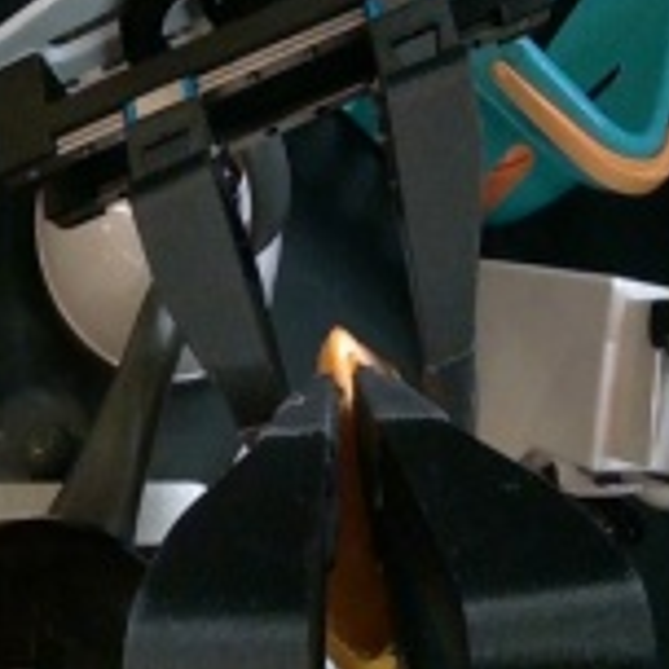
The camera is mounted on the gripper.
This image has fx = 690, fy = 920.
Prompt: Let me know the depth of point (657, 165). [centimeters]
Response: Maybe 28.4 cm.

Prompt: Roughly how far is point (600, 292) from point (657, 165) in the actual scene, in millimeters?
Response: Just about 66 mm.

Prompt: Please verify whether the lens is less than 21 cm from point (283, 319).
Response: no

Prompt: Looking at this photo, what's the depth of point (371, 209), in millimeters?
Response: Maybe 360 mm.

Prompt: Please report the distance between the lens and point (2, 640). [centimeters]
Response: Close to 18.7 cm.

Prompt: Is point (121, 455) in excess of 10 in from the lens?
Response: no

